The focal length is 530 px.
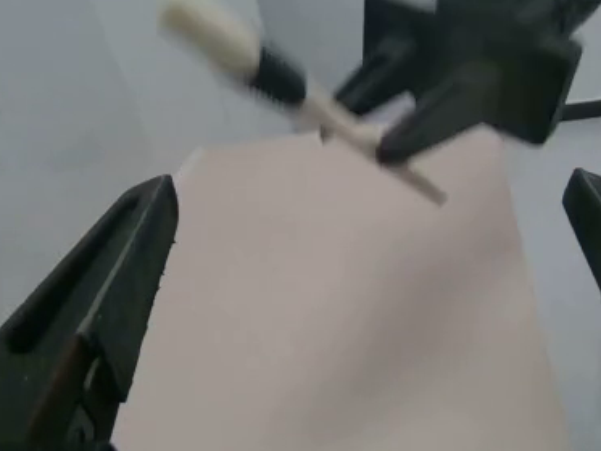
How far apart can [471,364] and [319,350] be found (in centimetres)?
15.9

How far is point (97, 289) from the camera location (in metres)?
0.093

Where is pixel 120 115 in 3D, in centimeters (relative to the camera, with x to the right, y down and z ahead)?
(-30.5, -18.7, 91.5)

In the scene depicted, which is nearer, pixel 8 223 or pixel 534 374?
pixel 534 374

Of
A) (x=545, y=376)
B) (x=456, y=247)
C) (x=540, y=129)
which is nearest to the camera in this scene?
(x=540, y=129)

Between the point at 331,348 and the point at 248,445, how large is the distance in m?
0.134

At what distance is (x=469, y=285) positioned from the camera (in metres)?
0.610

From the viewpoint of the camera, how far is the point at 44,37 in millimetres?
775

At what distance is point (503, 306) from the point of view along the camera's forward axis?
56.8 centimetres

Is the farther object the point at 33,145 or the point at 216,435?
the point at 33,145

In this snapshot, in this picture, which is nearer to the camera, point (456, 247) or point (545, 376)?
point (545, 376)

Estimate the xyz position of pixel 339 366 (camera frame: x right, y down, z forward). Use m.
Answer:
(0.040, 0.146, 0.546)

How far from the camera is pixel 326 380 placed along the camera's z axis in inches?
20.93

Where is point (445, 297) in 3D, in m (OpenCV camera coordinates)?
(0.168, 0.083, 0.602)

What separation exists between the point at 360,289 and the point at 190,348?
212 millimetres

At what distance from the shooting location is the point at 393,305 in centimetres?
61.1

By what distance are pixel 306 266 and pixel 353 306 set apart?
0.382 ft

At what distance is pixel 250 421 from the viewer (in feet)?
1.670

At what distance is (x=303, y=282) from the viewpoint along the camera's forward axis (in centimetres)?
69.2

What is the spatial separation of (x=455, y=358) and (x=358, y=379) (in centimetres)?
9.8

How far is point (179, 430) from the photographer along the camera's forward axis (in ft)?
1.711

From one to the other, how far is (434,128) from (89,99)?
0.745 metres

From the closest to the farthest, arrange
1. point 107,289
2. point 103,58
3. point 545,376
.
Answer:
point 107,289, point 545,376, point 103,58
